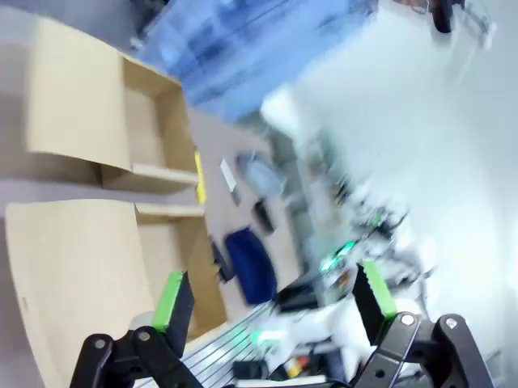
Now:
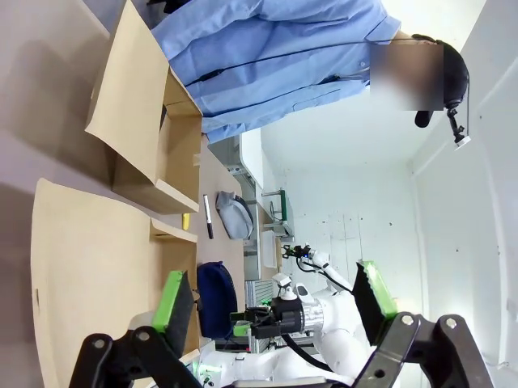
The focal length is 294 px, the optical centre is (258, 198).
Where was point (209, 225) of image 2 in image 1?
[232, 191]
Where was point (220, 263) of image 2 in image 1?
[247, 230]
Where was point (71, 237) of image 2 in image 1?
[49, 245]
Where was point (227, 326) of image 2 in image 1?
[267, 290]
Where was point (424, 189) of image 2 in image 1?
[464, 103]
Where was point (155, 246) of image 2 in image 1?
[168, 227]
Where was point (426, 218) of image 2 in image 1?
[473, 133]
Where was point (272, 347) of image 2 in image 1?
[343, 299]
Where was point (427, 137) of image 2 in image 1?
[453, 48]
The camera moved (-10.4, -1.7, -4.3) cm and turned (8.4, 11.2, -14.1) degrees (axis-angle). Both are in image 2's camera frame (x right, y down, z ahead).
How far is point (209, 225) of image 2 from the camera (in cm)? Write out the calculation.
In image 1: (232, 191)
Lens distortion: small
With the camera's turn undone = (232, 191) rotated by (-8.4, -11.2, 14.1) degrees = (170, 221)
Shift in x = 170 - 209 = -39 px
Pixels from centre = 170 - 258 = -88 px
Depth = (focal length · move right - pixels from centre · move ahead) / shift = (294 · (-10.4) - (-88) · (-4.3)) / (-39) = (-3057.6 - 378.4) / (-39) = -3436 / (-39) = 88.1 cm
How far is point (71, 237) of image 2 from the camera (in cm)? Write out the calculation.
In image 1: (49, 245)
Lens distortion: too large to triangulate
Depth ≈ 25.6 cm
